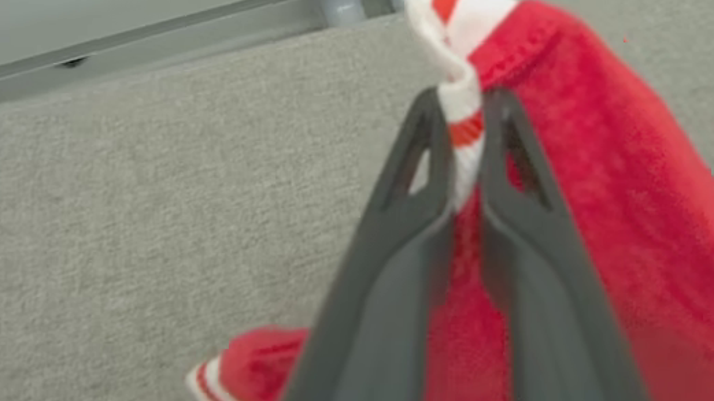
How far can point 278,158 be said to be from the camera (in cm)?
26.7

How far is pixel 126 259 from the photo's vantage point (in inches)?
9.80

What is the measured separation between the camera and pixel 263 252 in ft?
0.812

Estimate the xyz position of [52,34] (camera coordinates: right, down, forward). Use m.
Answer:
(-0.267, -0.147, 0.609)

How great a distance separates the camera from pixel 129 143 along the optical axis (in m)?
0.277

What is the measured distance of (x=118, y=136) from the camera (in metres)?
0.280

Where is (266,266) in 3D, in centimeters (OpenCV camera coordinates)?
(-3.0, 2.1, 24.5)

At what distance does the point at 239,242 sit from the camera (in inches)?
9.82

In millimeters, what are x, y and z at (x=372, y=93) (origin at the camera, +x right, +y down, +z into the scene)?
(6, -45, 284)

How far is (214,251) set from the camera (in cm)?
24.8

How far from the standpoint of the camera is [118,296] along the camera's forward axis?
9.56 inches

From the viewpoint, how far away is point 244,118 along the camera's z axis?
0.920 feet
